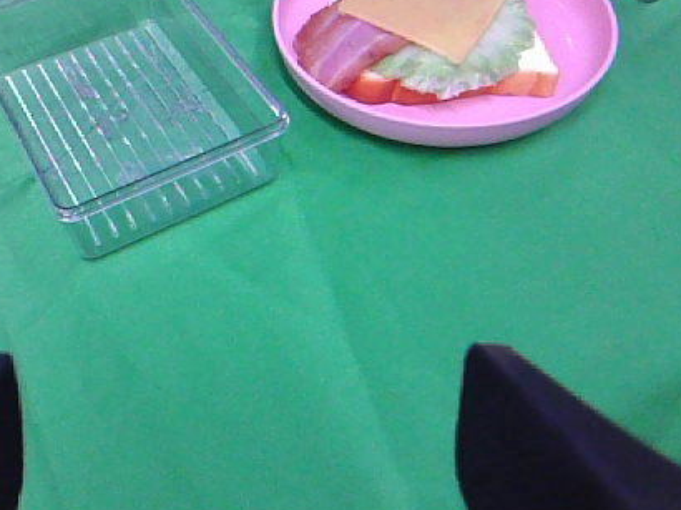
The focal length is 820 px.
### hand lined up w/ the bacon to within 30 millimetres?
no

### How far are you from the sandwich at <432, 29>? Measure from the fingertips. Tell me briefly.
About 421 millimetres from the sandwich at <432, 29>.

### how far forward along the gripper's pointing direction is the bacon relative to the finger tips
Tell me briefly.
401 millimetres in the pointing direction.

